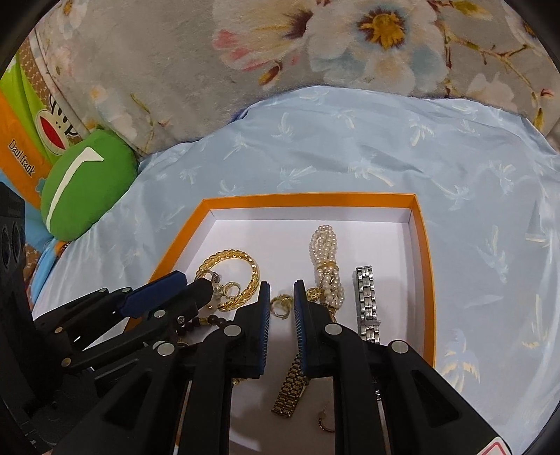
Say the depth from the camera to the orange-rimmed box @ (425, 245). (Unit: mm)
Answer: Around 117 millimeters
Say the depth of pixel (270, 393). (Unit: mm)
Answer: Around 109 millimeters
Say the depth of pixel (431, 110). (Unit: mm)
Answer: Around 210 millimeters
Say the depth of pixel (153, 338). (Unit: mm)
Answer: Around 80 millimeters
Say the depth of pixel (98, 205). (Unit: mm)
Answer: Around 384 millimeters
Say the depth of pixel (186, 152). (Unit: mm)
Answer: Around 388 millimeters
